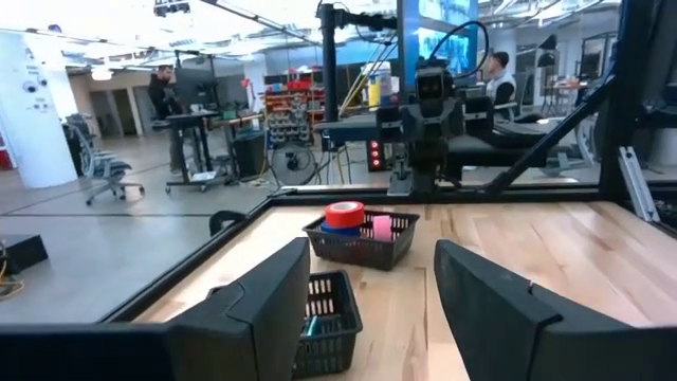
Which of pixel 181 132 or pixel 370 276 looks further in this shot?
pixel 181 132

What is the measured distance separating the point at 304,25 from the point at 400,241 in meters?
4.351

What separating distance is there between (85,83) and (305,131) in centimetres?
346.3

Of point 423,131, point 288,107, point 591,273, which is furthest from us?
point 288,107

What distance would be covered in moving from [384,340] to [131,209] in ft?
12.640

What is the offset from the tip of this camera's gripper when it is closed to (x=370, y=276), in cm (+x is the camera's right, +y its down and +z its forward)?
(2.9, 9.2, 35.1)

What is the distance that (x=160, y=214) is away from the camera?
3.263 meters

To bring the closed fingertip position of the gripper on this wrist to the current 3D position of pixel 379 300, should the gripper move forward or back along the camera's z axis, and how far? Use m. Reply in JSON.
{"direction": "forward", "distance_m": 0.300}

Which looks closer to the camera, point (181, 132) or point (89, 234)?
point (89, 234)

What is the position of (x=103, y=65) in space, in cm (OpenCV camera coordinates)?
(-323.8, -175.4, 460.3)

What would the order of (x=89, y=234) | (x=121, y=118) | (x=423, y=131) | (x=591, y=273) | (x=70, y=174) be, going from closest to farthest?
1. (x=591, y=273)
2. (x=423, y=131)
3. (x=89, y=234)
4. (x=70, y=174)
5. (x=121, y=118)

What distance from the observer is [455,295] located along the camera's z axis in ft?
0.295

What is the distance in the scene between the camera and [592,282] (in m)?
0.386

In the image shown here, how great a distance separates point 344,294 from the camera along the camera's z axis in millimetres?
362

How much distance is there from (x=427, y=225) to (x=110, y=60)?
5.479m

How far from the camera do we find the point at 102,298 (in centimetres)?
196.3

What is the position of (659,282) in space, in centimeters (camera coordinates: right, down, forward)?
(34.8, 9.6, 37.2)

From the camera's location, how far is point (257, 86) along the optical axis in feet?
14.893

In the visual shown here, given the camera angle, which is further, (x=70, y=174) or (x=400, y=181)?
(x=70, y=174)

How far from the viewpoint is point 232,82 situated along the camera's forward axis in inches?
159.37

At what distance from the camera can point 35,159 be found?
4028mm

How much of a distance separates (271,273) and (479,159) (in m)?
0.921

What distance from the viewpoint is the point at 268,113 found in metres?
3.669

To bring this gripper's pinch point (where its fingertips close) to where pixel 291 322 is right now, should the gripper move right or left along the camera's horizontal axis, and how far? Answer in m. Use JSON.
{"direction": "left", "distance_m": 0.022}

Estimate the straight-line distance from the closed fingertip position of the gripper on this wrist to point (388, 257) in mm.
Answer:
374

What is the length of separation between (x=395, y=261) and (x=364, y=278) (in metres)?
0.054

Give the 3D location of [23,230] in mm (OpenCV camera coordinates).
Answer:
(-3096, 349, 3304)
